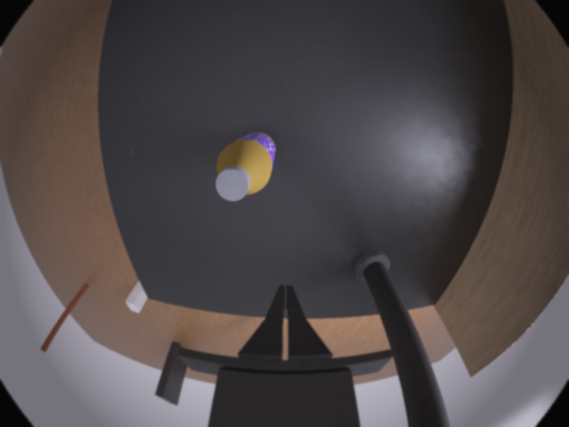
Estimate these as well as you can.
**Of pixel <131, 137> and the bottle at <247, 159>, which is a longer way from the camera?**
I'd go with pixel <131, 137>.

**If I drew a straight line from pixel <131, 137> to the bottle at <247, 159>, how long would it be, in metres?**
It's about 0.324 metres.

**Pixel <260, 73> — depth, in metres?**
Approximately 0.284 metres.

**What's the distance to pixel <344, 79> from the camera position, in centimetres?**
Around 28.8 centimetres.

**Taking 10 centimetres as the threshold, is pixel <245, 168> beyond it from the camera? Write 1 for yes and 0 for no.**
1

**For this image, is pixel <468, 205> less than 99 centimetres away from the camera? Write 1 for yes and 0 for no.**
1

